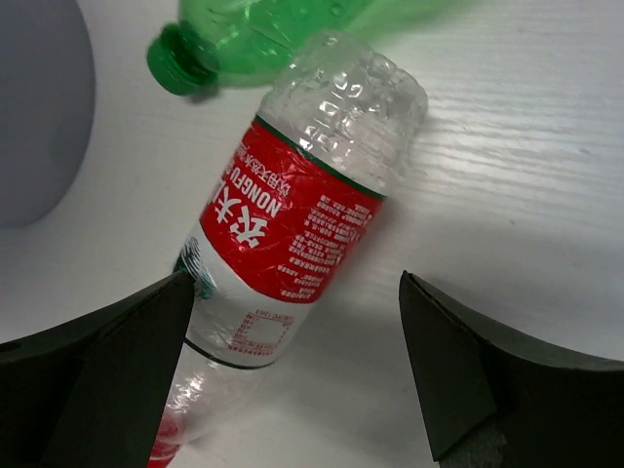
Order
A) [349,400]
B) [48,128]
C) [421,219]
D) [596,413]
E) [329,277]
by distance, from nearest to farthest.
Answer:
[596,413], [329,277], [421,219], [349,400], [48,128]

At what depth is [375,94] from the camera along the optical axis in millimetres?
124

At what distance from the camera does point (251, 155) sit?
0.442ft

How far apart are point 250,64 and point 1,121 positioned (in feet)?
0.429

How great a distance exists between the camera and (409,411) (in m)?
0.185

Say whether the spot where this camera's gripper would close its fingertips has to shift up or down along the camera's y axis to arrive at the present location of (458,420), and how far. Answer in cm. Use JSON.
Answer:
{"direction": "down", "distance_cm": 2.7}

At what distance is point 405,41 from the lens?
0.170 meters

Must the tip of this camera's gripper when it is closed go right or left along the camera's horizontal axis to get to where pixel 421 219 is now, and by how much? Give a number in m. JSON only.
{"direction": "right", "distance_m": 0.056}

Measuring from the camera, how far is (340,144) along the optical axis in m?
0.123

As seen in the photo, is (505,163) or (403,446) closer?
(505,163)

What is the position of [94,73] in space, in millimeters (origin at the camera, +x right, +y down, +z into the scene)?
(-136, -104, 236)

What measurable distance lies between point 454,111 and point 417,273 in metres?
0.074

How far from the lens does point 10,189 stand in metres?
0.217

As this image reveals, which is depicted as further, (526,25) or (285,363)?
(285,363)

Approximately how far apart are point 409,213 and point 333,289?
5.3 centimetres

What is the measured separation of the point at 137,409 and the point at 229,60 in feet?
0.504

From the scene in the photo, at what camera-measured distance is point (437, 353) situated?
107 mm

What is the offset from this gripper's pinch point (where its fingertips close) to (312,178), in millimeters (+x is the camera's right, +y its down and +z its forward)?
(6, -37, -23)

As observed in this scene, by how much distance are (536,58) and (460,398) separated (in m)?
0.139

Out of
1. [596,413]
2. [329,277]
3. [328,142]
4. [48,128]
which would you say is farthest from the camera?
[48,128]

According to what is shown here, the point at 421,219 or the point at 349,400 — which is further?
the point at 349,400

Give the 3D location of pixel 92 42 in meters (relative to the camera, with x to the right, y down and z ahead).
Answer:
(-0.137, -0.122, 0.234)

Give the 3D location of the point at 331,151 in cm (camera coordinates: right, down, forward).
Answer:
(0.6, -2.9, 12.4)

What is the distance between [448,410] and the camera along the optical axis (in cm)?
9.8

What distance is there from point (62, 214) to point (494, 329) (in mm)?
273

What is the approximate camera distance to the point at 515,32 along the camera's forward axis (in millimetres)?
154

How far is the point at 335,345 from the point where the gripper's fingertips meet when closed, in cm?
6.2
